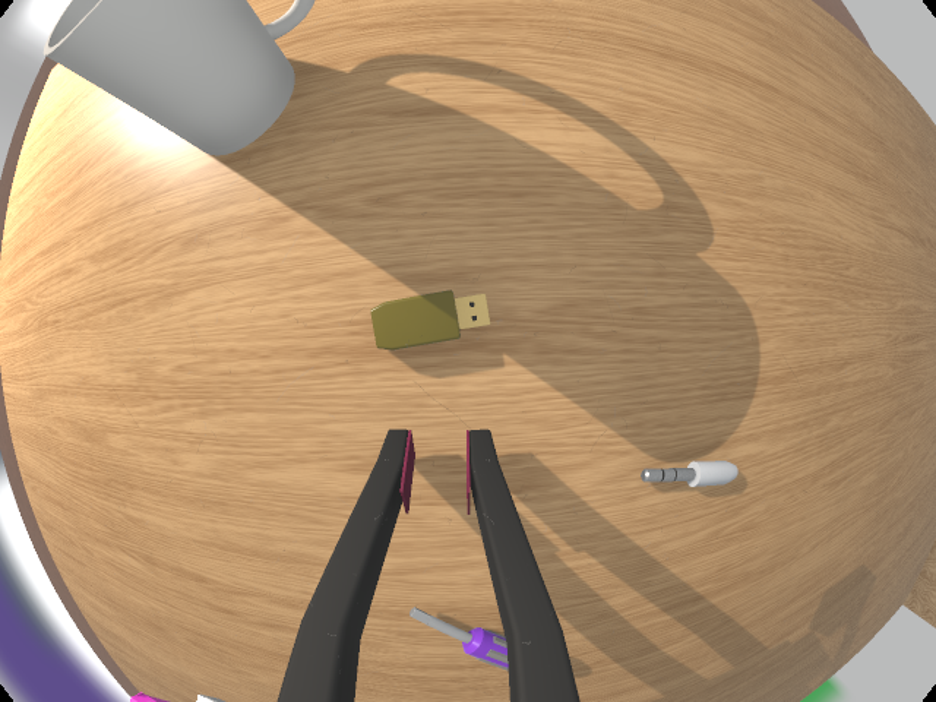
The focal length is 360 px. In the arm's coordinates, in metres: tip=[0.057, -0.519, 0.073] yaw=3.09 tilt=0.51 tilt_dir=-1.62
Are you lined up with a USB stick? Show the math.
USB stick: at (426, 319)
Going straight down, the gripper lands at: (440, 437)
Offset right in the picture ≈ -0.003 m
Offset up in the picture ≈ 0.048 m
Picture right, in the arm's axes = (cos(yaw), sin(yaw)) = (cos(3.09), sin(3.09)) = (-0.999, 0.052)
Picture up, in the arm's axes = (-sin(yaw), cos(yaw)) = (-0.052, -0.999)
Move = offset right × picture right + offset up × picture up = -0.003 × (-0.999, 0.052) + 0.048 × (-0.052, -0.999) = (0.001, -0.048) m
Target = tip + move = (0.057, -0.519) + (0.001, -0.048) = (0.058, -0.567) m
Length of the move = √(0.001² + (-0.048)²) = 0.048 m
Lined up (within 0.02 m)? 0.048 ≥ 0.02, so no
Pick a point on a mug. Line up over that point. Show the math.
Mug: at (205, 85)
Going straight down, the gripper lands at: (440, 437)
Offset right in the picture ≈ -0.090 m
Offset up in the picture ≈ 0.143 m
Picture right, in the arm's axes = (cos(yaw), sin(yaw)) = (cos(3.09), sin(3.09)) = (-0.999, 0.052)
Picture up, in the arm's axes = (-sin(yaw), cos(yaw)) = (-0.052, -0.999)
Move = offset right × picture right + offset up × picture up = -0.090 × (-0.999, 0.052) + 0.143 × (-0.052, -0.999) = (0.082, -0.148) m
Target = tip + move = (0.057, -0.519) + (0.082, -0.148) = (0.139, -0.667) m
Length of the move = √(0.082² + (-0.148)²) = 0.169 m
Lined up to begin with (within 0.02 m)? 0.169 ≥ 0.02, so no
